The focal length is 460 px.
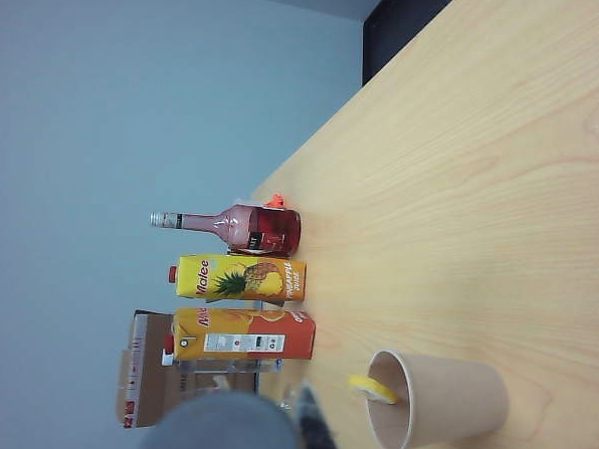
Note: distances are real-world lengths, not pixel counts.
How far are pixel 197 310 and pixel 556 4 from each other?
2.060 ft

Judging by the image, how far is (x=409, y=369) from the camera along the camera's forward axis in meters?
0.338

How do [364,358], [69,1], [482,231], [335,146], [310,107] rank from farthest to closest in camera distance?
[310,107]
[69,1]
[335,146]
[364,358]
[482,231]

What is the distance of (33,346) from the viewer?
1441 mm

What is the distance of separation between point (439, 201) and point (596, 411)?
9.24 inches

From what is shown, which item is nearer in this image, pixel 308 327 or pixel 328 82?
pixel 308 327

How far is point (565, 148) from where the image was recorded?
1.074ft

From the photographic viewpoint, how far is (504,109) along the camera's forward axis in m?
0.390

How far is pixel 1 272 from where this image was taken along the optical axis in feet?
4.726

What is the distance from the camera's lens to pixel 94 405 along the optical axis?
148.2cm

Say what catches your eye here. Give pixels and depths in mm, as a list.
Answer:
- bottle [239,229]: 882 mm

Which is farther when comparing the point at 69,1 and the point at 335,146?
the point at 69,1

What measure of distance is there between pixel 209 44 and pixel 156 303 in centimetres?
104.3

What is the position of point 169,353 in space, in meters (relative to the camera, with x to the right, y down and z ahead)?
(-0.209, 0.207, 0.744)

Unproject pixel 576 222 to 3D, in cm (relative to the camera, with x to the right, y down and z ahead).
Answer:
(19.1, -0.1, 31.5)

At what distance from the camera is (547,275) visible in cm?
33.5

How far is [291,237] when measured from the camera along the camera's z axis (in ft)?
2.993

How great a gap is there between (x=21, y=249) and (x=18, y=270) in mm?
67
